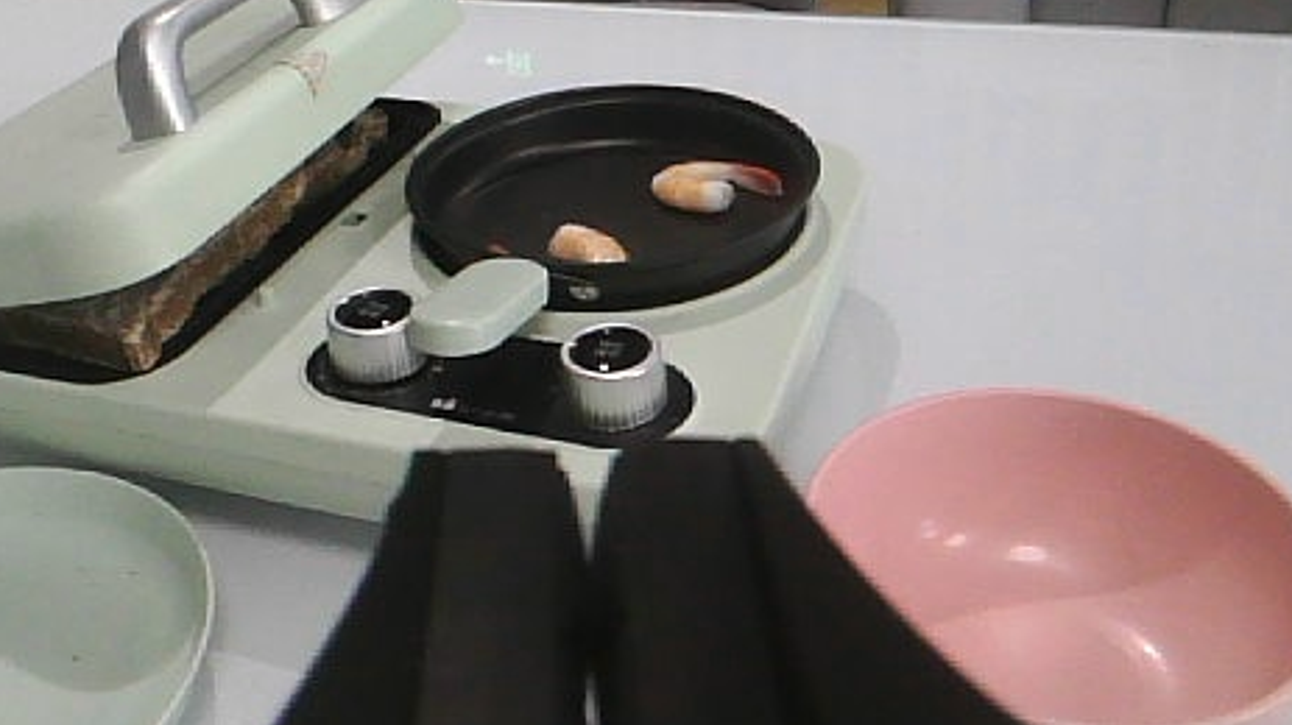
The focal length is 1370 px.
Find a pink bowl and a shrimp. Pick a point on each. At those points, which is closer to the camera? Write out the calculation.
Pink bowl: at (1100, 564), depth ≈ 41.3 cm
Shrimp: at (696, 188), depth ≈ 55.1 cm
Depths: 41.3 < 55.1
Closer: pink bowl
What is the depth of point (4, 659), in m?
0.43
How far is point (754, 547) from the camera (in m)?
0.10
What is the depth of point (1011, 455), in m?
0.42
